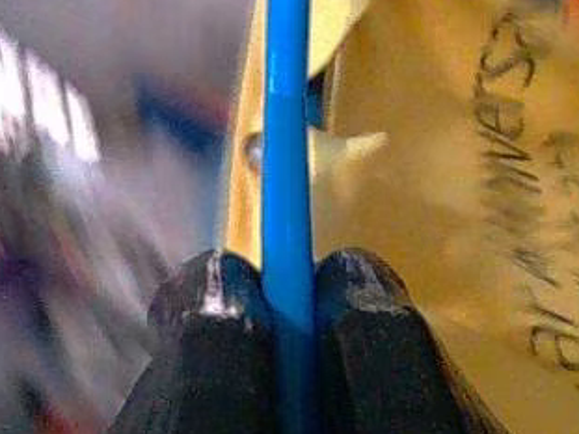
Q1. What depth does the camera see the spot at pixel (349, 410) at, in inches? No need to be exact. Leave out the unit.
A1. 3

Q2. Which is farther away in this picture, the spot at pixel (382, 349) or the spot at pixel (283, 110)?
A2. spot at pixel (283, 110)

Q3. How far into the scene is the spot at pixel (185, 354), counting from the camera, in inches? No need to be exact. Leave out the unit.
A3. 3

Q4. What depth does the camera see the spot at pixel (140, 388) at, in inches? No need to be exact. Leave out the unit.
A4. 3

Q5. Any idea how far the spot at pixel (382, 349) is from the spot at pixel (140, 388), in inches? No need to be exact. Leave out the unit.
A5. 1

Q6. So how far away from us is the spot at pixel (248, 321) in this picture, in inches? No need to be exact. Leave out the unit.
A6. 3

Q7. Along the viewing direction, how far away is the spot at pixel (352, 330), in inches? No need to be exact. Leave out the unit.
A7. 3

